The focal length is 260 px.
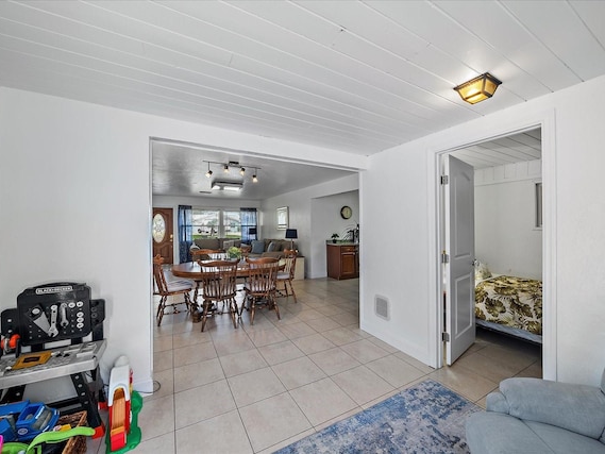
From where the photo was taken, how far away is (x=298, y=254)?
722 cm

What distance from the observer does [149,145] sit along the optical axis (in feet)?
7.17

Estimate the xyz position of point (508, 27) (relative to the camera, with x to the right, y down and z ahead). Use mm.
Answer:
(929, -897, 1120)

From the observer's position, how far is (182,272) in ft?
12.8

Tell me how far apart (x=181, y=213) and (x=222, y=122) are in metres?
7.35

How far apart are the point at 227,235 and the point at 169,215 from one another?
6.41ft

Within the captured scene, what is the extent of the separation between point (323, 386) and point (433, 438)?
2.91 feet

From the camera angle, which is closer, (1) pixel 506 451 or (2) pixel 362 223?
(1) pixel 506 451

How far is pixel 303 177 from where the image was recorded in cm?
546

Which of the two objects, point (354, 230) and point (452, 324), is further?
point (354, 230)

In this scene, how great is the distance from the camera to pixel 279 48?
1.31 metres

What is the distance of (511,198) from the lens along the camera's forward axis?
3.89 metres

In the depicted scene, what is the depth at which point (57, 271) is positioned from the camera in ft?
6.34

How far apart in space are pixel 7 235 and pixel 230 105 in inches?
66.9

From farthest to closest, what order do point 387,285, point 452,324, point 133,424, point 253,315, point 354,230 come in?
point 354,230 > point 253,315 > point 387,285 > point 452,324 > point 133,424

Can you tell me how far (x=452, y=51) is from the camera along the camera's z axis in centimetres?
129

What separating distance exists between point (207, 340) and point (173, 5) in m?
3.18

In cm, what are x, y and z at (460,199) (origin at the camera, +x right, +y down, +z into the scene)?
(166, -29, 262)

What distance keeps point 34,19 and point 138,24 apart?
0.43 meters

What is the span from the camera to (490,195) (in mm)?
4175

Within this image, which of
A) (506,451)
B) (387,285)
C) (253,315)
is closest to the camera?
(506,451)

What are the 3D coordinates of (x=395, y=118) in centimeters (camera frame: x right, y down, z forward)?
(78, -90, 213)
